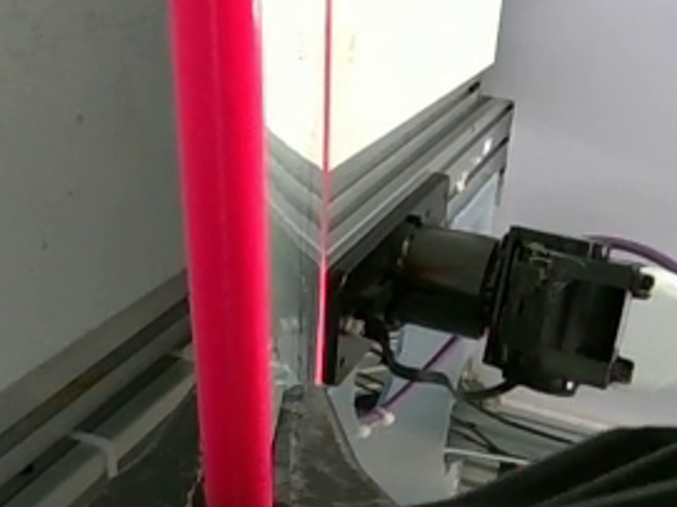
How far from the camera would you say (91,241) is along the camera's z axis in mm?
294

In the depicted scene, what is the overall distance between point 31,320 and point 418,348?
1.431ft

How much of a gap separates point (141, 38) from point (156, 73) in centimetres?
1.5

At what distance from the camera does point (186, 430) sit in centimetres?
11.8

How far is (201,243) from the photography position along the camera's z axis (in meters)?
0.077

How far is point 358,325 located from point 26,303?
11.72 inches

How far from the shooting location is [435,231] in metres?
0.591

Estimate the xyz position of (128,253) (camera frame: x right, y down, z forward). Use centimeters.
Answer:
(-6.8, 0.0, 31.7)

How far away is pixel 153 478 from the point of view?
102mm

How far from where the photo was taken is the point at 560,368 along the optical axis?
21.03 inches

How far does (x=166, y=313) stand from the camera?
1.187 feet

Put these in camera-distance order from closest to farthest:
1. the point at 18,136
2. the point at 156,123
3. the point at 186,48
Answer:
the point at 186,48
the point at 18,136
the point at 156,123

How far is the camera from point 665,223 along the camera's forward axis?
827mm

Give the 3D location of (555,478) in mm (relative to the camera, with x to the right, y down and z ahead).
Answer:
(44, 45, 197)

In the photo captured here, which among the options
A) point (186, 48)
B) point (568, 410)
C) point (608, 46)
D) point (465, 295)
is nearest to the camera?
point (186, 48)

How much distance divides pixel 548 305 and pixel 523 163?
1.114ft

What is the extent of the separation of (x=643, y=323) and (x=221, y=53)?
0.483 m

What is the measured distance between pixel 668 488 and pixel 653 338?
0.372 metres

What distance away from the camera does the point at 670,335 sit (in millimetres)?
514

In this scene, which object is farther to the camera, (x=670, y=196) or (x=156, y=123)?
(x=670, y=196)

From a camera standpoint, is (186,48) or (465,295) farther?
(465,295)

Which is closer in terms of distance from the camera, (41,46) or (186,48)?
(186,48)

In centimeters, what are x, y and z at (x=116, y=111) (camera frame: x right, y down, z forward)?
(-6.7, -4.3, 29.5)
